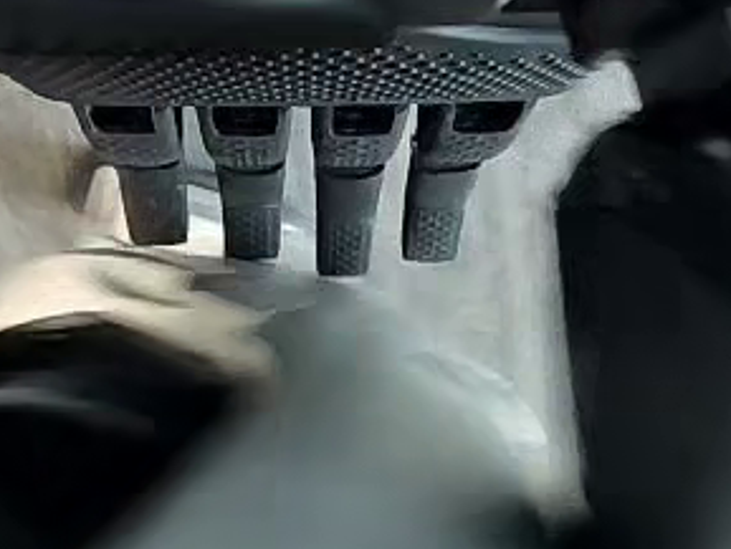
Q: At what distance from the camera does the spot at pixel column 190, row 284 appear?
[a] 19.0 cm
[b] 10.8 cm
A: [a] 19.0 cm
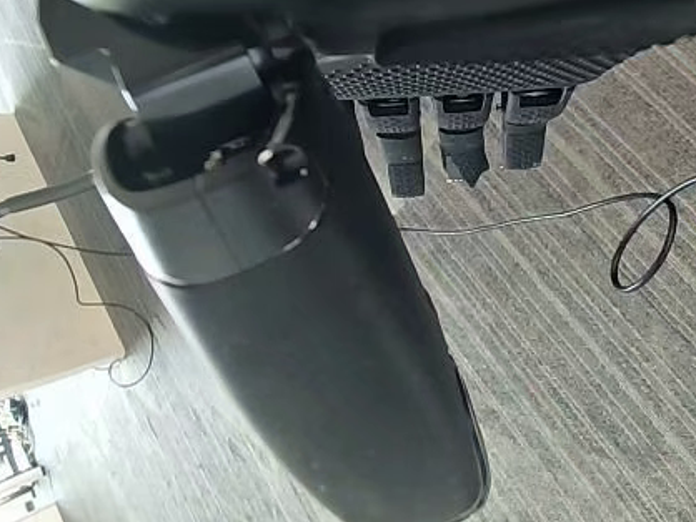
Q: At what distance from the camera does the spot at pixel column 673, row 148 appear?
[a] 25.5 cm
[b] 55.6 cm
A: [b] 55.6 cm
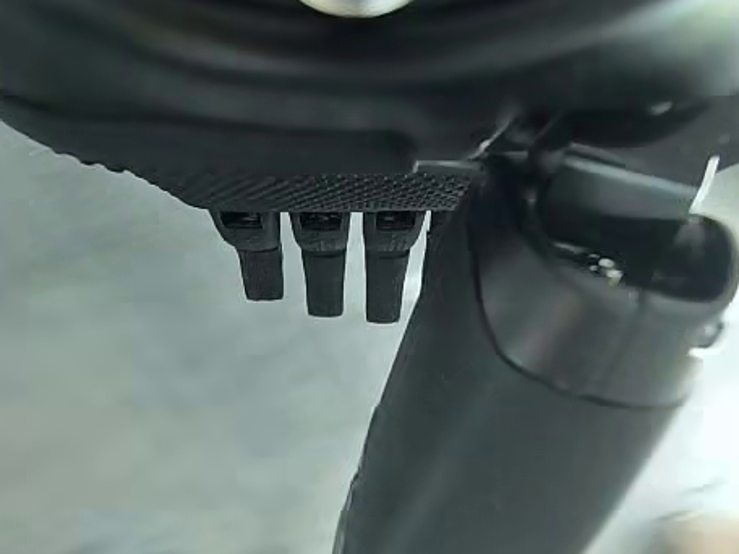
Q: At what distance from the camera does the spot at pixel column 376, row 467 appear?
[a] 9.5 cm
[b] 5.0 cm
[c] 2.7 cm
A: [a] 9.5 cm
